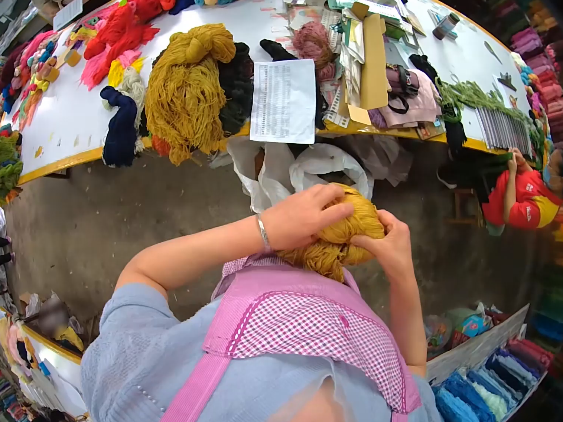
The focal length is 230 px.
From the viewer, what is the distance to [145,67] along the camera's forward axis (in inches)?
26.68

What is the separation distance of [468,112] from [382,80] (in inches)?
26.89

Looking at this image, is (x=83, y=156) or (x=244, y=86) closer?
(x=244, y=86)

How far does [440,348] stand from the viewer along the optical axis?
4.189 feet

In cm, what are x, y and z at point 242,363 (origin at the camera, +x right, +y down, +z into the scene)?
(-3.3, 13.5, 16.7)

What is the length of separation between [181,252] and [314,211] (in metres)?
0.197

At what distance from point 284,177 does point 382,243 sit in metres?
0.688

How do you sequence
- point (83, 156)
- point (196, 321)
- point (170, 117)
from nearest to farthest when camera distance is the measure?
point (196, 321) < point (170, 117) < point (83, 156)

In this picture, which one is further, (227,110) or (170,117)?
(227,110)

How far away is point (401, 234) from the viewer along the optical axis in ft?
1.089

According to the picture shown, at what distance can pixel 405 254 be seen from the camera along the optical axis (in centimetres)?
32.8

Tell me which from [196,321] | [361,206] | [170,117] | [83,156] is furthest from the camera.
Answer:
[83,156]

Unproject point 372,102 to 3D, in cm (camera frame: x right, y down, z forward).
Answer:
(29.6, -35.0, 63.3)

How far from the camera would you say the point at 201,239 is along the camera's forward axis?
0.317 m

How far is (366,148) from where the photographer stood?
3.770 feet

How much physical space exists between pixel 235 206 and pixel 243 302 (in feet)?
3.981

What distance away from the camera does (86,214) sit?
133.2cm

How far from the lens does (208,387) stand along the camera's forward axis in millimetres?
141

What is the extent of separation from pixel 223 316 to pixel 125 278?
0.614 feet

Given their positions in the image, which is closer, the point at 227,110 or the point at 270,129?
the point at 227,110

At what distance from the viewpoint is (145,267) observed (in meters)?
0.281

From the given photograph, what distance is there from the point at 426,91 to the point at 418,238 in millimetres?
1124

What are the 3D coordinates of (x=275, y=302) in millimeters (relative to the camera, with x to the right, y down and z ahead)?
(-6, 100, 237)
